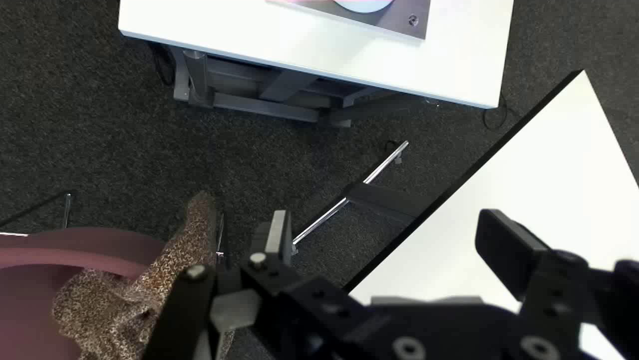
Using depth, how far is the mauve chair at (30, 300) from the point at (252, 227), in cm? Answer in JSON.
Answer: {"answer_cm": 66.5}
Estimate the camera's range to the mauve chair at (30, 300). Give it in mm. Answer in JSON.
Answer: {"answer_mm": 689}
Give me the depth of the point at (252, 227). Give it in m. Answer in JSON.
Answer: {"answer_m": 1.253}
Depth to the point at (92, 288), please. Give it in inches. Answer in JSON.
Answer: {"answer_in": 26.2}
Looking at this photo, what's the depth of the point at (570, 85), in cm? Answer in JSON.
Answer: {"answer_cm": 67.0}
